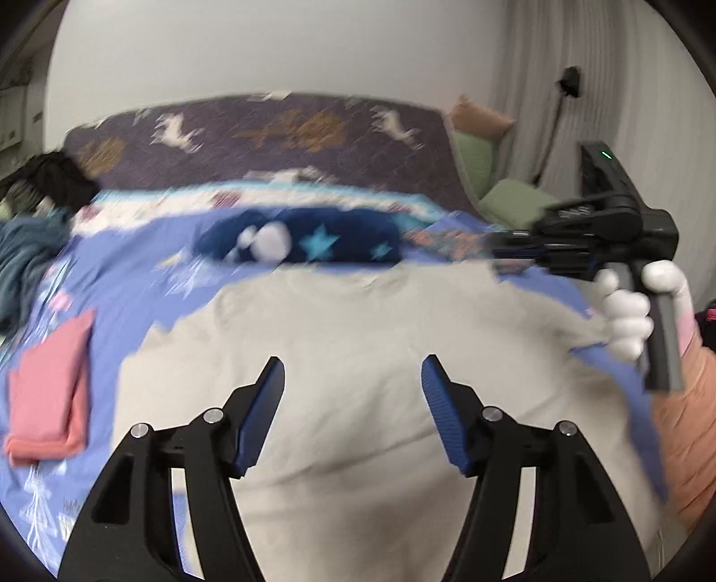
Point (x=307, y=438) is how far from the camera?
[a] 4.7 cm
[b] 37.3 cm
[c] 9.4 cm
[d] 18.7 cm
d
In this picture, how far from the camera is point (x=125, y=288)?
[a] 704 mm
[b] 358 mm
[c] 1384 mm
b
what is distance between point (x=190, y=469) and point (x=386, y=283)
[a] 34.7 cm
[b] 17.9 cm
a
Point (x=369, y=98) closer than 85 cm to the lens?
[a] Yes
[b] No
b
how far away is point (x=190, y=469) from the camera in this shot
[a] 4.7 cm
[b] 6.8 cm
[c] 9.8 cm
a
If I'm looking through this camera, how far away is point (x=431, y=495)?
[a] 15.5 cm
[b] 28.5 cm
a
